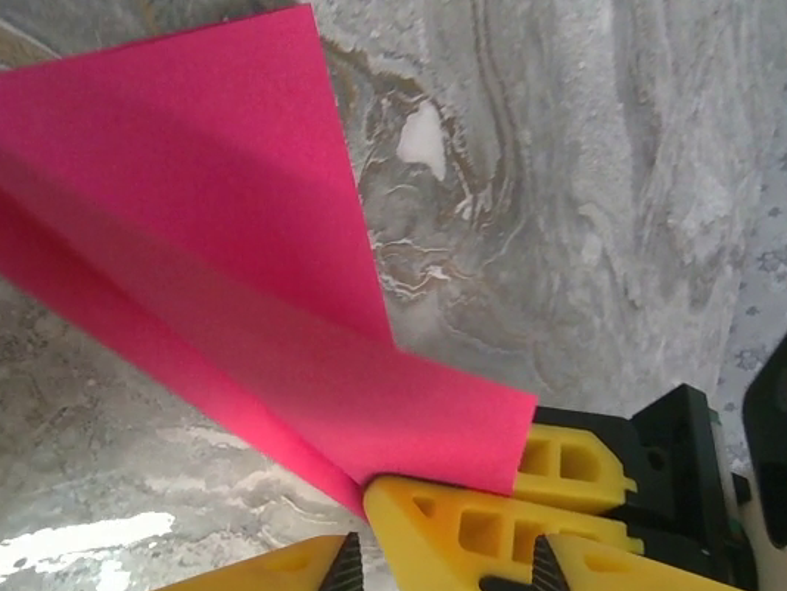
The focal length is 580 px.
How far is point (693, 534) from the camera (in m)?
0.145
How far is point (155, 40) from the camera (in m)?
0.093
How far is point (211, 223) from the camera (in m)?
0.107
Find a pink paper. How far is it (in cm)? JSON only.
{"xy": [174, 170], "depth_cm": 10.0}
